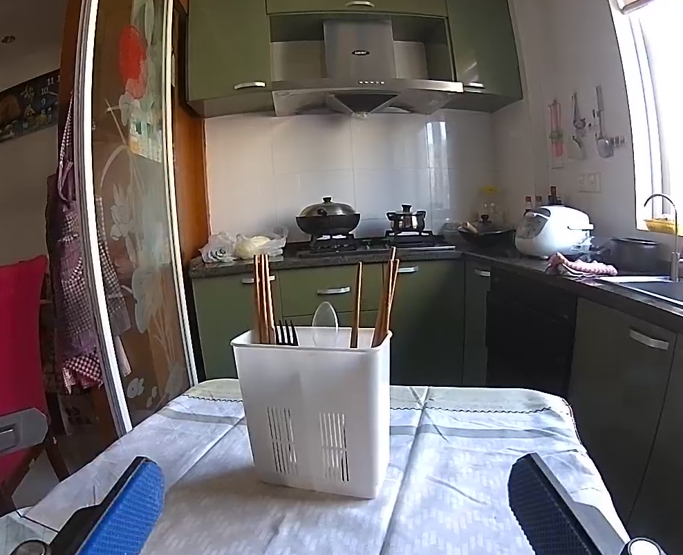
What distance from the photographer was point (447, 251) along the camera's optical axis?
6.361ft

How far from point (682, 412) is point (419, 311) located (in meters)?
1.372

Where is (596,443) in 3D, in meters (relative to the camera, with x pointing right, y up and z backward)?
(0.718, -0.429, -0.964)

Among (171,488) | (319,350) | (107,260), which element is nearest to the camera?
(319,350)

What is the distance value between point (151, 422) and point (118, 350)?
0.619 m

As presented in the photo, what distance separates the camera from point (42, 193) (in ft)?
7.342

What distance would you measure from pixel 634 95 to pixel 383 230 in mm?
1559

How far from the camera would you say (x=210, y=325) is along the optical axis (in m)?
1.888

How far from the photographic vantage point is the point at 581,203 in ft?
5.812

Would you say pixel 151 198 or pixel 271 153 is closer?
pixel 151 198

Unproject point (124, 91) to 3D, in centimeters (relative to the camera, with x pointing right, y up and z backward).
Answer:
(-68.8, 63.2, -116.7)

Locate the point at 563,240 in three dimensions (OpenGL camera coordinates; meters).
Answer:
(0.872, 0.173, -1.522)

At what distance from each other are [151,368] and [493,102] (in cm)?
217.1

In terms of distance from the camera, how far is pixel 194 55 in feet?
6.054

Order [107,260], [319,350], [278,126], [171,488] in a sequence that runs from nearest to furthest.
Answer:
[319,350] < [171,488] < [107,260] < [278,126]

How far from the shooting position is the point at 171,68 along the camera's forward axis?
1.684 metres

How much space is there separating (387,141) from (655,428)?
2053 millimetres

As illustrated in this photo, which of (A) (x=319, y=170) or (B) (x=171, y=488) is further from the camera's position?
(A) (x=319, y=170)

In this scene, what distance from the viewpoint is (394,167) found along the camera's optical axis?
242.1cm

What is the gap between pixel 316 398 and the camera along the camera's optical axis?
1.196ft

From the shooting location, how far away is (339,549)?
0.305 metres

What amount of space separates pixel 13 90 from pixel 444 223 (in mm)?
2994
